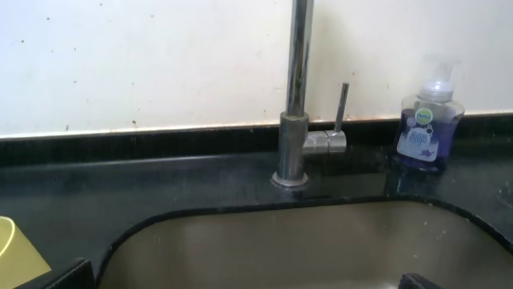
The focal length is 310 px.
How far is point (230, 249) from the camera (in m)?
0.420
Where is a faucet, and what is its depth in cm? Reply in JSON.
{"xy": [301, 143], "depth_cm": 41.2}
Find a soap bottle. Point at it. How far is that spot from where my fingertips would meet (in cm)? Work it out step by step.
Where the fingertips would meet: pixel (246, 284), depth ≈ 9.7 cm
Soap bottle: pixel (432, 113), depth ≈ 44.5 cm
Forward = object depth - fingertip depth = 44.5 - 9.7 = 34.8 cm
Right of the fingertips ≈ 27.0 cm
Down from the fingertips ≈ -12.2 cm
Total distance = sqrt(forward^2 + right^2 + down^2) = sqrt(34.8^2 + 27.0^2 + (-12.2)^2) = 45.7 cm
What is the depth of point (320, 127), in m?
0.515
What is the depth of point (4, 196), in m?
0.418
